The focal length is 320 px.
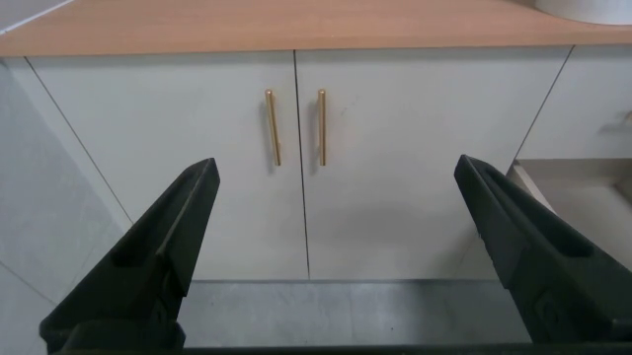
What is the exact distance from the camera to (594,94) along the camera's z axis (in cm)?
50.8

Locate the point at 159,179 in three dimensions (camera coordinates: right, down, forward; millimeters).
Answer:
(-299, -2, 645)

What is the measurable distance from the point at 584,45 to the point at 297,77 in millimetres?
413

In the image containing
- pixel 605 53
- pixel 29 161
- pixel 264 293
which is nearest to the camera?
pixel 605 53

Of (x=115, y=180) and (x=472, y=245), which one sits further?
(x=472, y=245)

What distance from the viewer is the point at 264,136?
570 millimetres

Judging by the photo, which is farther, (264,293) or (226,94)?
(264,293)

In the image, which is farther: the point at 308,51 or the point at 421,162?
the point at 421,162

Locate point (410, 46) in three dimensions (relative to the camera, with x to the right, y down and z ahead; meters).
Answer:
(0.137, -0.184, 0.443)

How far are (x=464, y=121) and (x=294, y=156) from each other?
0.30 metres

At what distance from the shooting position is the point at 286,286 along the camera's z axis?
1004 mm

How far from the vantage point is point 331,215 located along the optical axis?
720 mm

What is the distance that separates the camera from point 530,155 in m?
0.60

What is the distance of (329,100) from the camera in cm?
51.8

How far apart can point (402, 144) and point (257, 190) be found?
0.979 feet

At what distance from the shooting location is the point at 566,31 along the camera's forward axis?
0.42m

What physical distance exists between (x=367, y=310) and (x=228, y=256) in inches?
17.13

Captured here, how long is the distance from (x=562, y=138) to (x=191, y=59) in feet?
2.10

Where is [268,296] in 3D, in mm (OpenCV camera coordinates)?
(-128, 350, 983)

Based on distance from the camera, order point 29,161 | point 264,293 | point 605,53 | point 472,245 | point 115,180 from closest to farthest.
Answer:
point 605,53
point 29,161
point 115,180
point 472,245
point 264,293

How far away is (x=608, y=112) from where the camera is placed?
53.1 cm

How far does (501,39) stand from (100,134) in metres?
0.65

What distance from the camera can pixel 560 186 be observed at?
735 millimetres
